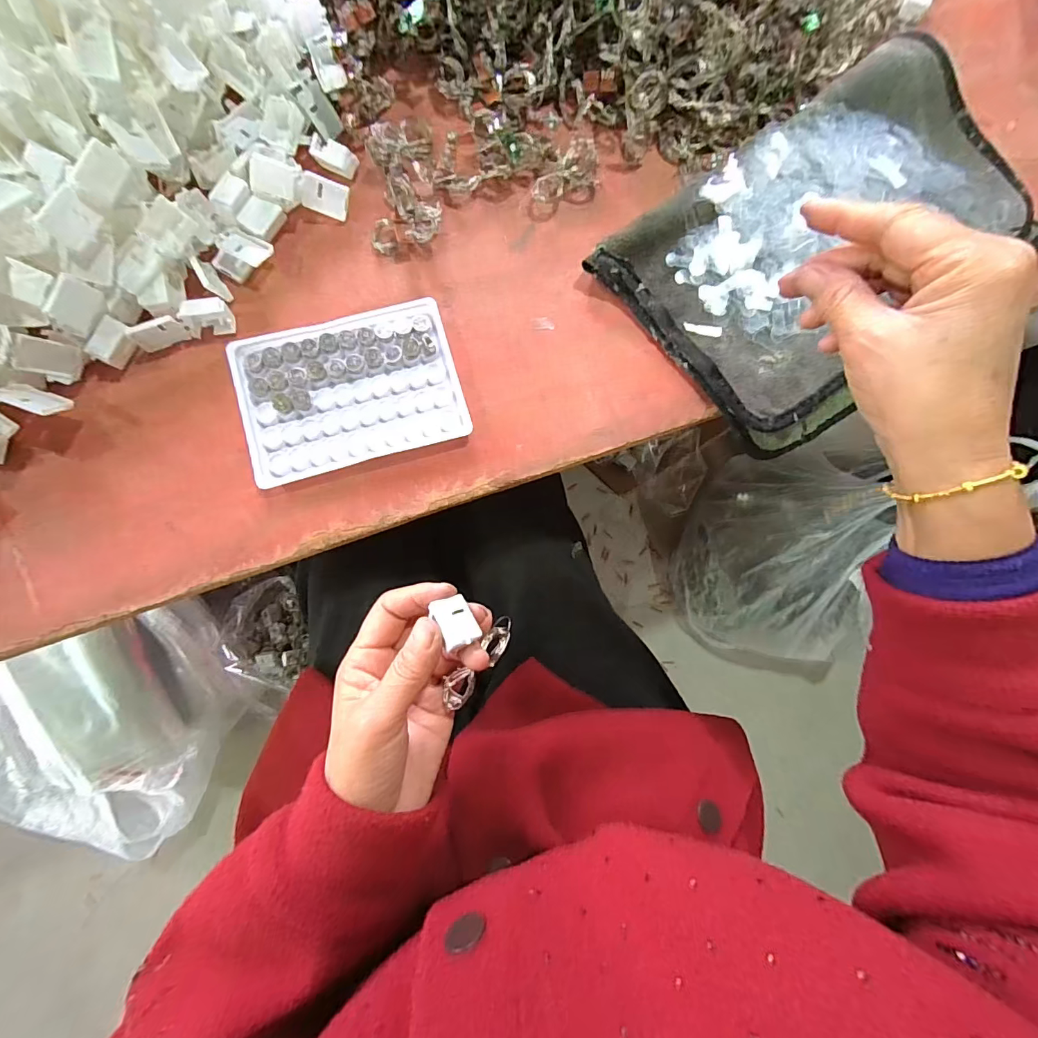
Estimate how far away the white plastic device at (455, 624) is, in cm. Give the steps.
Opposite edges: (441, 599), (464, 648)
Physical span ≈ 2.9 cm
Apparent span = sqrt((464 - 441)^2 + (648 - 599)^2) = 54 px
Focal length ≈ 450 px
Depth = focal length * physical span / apparent span = 450 * 2.9 / 54 = 24.2 cm
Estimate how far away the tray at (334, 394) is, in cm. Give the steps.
Opposite edges: (241, 418), (454, 365)
Physical span ≈ 13.6 cm
Apparent span = sqrt((454 - 241)^2 + (418 - 365)^2) = 219 px
Depth = focal length * physical span / apparent span = 450 * 13.6 / 219 = 27.9 cm
